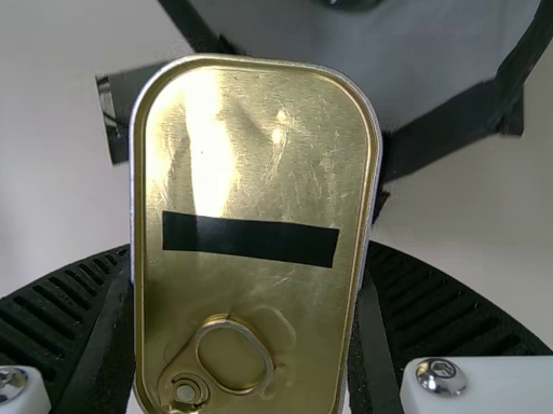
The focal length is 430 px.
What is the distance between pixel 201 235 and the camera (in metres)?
0.097

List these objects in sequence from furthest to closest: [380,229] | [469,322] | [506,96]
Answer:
[380,229] → [506,96] → [469,322]

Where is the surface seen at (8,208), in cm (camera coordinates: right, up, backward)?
(-19.2, -0.1, -30.0)

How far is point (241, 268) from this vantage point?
0.321 feet

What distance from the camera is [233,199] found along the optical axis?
9.6 cm

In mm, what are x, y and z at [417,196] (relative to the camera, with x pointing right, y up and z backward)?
(97, 7, -293)

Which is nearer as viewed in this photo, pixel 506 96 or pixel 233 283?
pixel 233 283

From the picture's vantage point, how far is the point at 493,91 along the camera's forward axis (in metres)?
0.175

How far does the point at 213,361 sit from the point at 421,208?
0.226m

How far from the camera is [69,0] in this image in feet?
1.082

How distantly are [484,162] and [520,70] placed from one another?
5.60 inches

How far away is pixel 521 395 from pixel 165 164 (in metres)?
0.079

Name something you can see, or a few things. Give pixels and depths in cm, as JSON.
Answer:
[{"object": "gold-lidded tin", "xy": [254, 181], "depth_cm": 9.5}]

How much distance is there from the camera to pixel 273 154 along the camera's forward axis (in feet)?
0.308

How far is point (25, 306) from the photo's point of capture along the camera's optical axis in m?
0.087

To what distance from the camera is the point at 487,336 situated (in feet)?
0.252

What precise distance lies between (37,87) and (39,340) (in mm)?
295

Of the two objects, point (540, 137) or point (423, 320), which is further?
point (540, 137)
